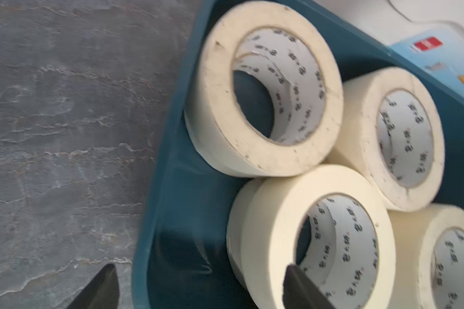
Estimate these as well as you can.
How much does the wrist need to advance for the fingertips to be even with the dark teal storage box near <210, 297>? Answer: 6.4 cm or so.
Break down the path from the hand to the art tape roll near <264, 41> into its three gripper-frame parts. Answer: I'd say 5.2 cm to the right, 5.7 cm up and 14.7 cm forward.
In which lateral direction, left or right, does the dark teal storage box near <210, 297> sit relative to the gripper? Answer: Right!
